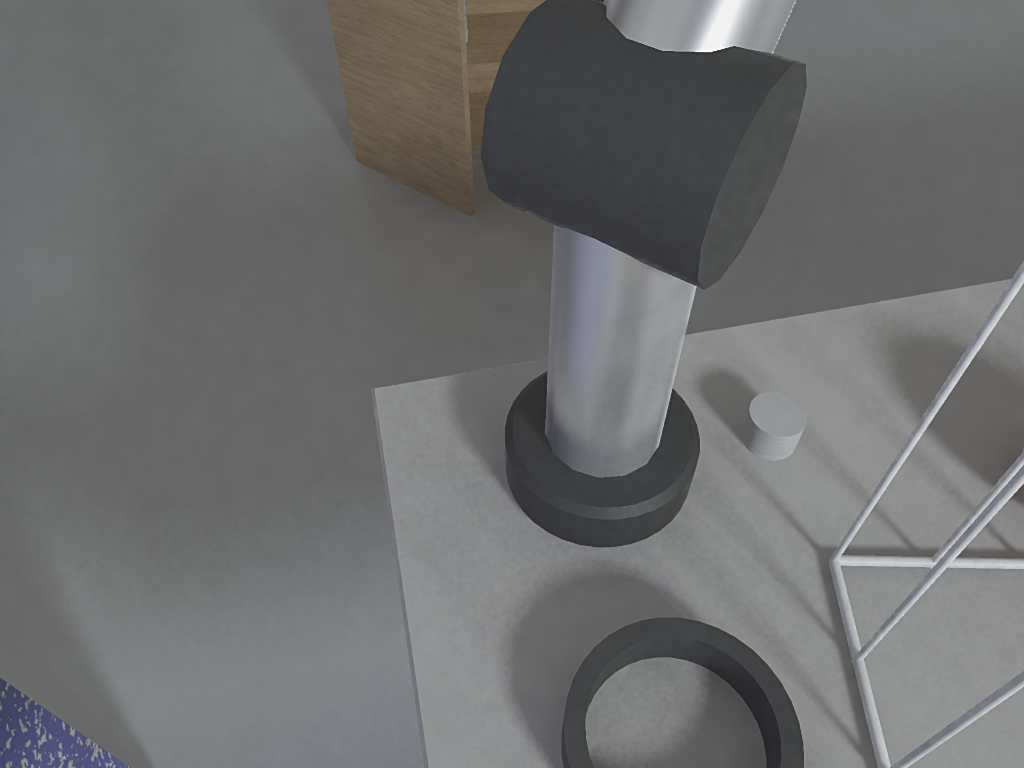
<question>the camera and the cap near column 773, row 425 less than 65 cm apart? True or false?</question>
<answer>true</answer>
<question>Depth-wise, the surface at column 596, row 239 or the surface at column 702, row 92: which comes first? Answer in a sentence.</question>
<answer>Between the surface at column 702, row 92 and the surface at column 596, row 239, the nearer to the camera turns out to be the surface at column 702, row 92.</answer>
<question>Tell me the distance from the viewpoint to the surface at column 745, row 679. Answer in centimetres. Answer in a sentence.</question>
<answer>From where the picture was taken, the surface at column 745, row 679 is about 33.7 cm away.</answer>
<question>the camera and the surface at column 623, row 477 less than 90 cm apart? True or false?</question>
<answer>true</answer>
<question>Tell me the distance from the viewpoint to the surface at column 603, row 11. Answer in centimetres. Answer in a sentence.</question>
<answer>Along the camera's viewing axis, the surface at column 603, row 11 is 25.0 cm out.</answer>
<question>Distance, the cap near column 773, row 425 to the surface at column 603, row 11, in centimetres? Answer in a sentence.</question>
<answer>A string stretched from the cap near column 773, row 425 to the surface at column 603, row 11 would measure 23.6 cm.</answer>
